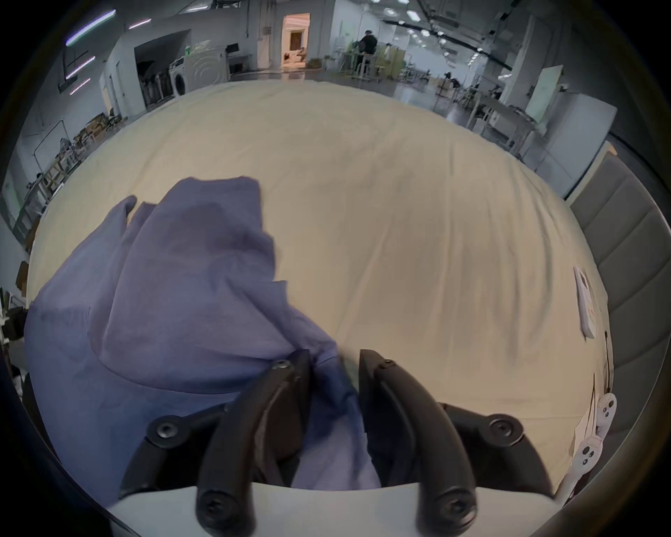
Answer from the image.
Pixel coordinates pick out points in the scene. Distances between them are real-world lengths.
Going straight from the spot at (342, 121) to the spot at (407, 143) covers 4 in.
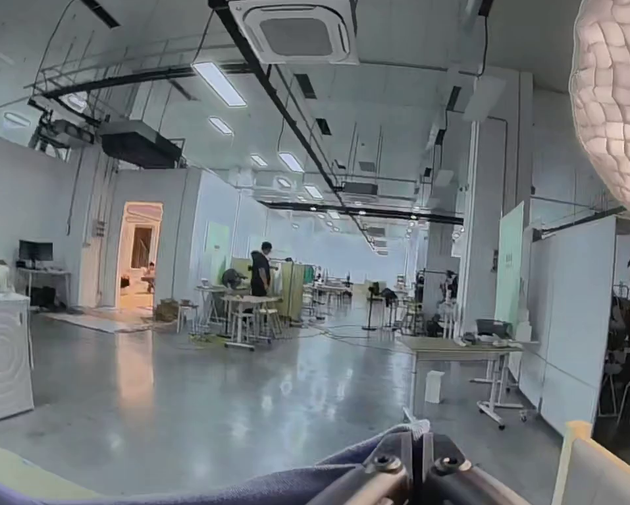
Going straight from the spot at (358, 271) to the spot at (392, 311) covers 42 in.
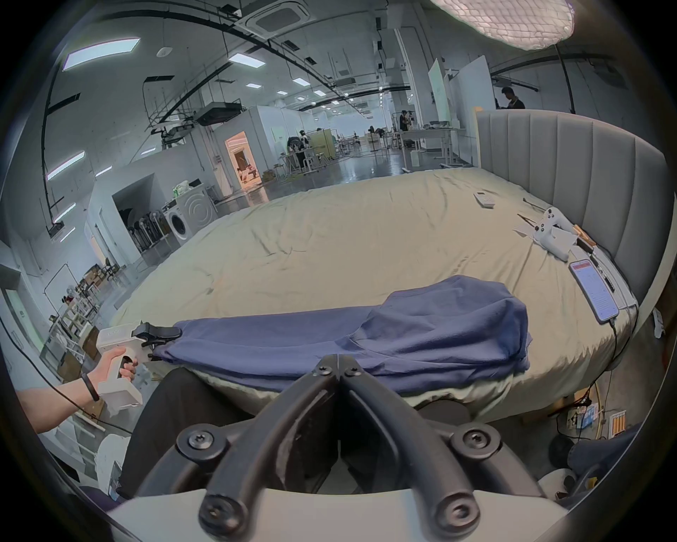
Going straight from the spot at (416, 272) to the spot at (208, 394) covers 18 in.
